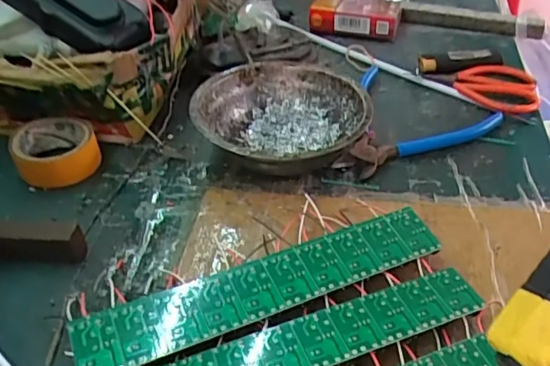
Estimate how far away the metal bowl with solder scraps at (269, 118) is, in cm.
40.6
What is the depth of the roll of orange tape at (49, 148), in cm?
38.2
